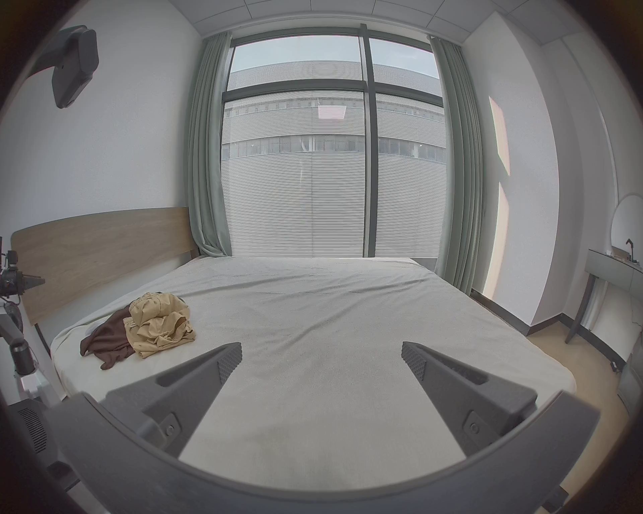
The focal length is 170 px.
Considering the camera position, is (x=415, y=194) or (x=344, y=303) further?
(x=415, y=194)

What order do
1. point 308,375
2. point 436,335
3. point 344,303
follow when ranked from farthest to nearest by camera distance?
1. point 344,303
2. point 436,335
3. point 308,375

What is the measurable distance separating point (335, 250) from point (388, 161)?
3.085ft

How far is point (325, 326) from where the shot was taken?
0.586 metres

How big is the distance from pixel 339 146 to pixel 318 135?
217mm

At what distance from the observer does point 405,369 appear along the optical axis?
378 mm

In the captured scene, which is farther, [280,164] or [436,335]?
[280,164]

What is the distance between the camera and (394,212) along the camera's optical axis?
55.84 inches

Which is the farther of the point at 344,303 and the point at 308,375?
the point at 344,303

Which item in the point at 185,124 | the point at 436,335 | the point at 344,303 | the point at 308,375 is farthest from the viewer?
the point at 185,124

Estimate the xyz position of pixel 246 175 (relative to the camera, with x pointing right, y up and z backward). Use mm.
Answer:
(-693, 763, -1447)

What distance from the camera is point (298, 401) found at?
313 mm

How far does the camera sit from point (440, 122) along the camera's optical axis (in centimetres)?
121.2

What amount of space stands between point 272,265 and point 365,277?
0.671m

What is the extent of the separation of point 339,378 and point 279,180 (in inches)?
60.74

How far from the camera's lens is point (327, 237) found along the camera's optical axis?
1598mm

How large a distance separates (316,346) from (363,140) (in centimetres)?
166.8

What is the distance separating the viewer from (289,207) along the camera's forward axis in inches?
60.27

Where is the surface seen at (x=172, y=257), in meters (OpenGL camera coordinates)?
(-1.255, -0.004, -1.187)

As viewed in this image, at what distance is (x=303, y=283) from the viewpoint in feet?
3.072

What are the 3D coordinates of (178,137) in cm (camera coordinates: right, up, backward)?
(-126.9, 106.3, -106.8)

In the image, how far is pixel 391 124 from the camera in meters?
1.247

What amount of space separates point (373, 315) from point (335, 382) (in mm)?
337
